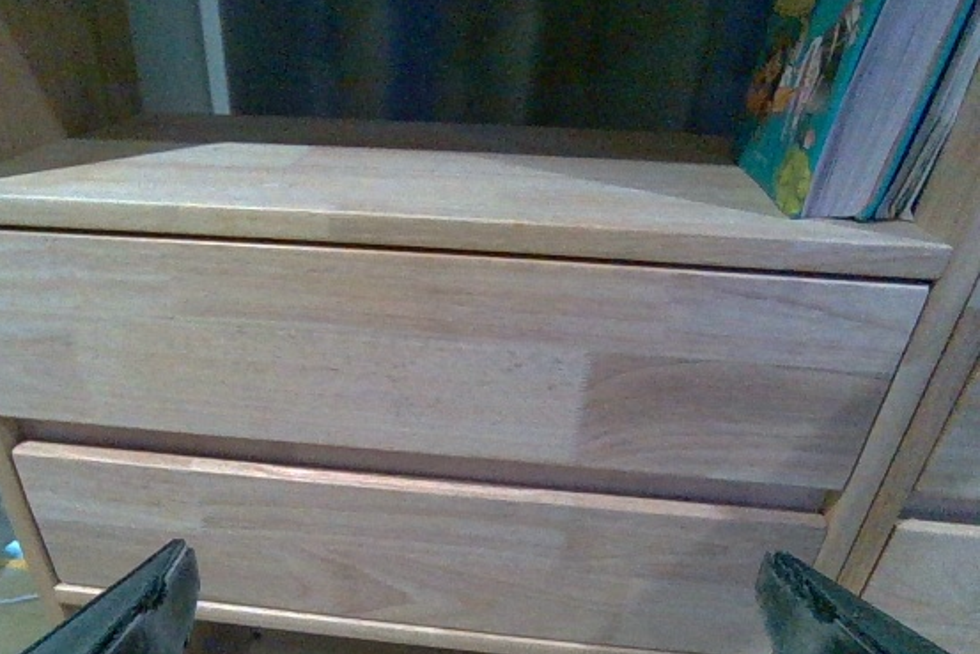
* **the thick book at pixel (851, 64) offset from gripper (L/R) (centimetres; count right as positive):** +20.1
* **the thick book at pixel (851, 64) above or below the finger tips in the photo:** above
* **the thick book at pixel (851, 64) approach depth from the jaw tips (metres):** 0.297
